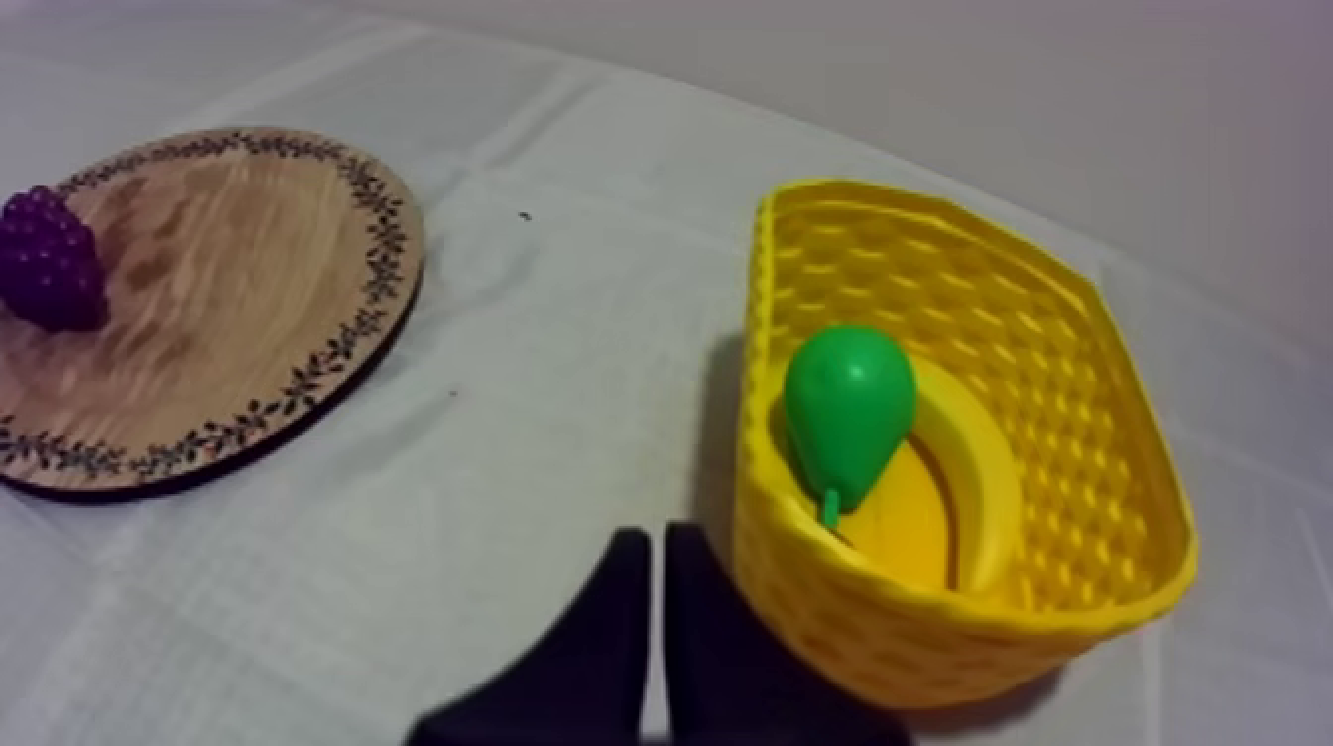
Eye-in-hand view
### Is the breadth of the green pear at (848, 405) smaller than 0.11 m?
Yes

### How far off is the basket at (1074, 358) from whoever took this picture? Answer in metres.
The basket at (1074, 358) appears at a camera distance of 0.343 m.

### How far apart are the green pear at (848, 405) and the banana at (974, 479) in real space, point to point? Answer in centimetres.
Going straight from the green pear at (848, 405) to the banana at (974, 479) covers 8.2 cm.

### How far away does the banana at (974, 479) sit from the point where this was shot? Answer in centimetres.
Seen from the camera, the banana at (974, 479) lies at a depth of 34.2 cm.

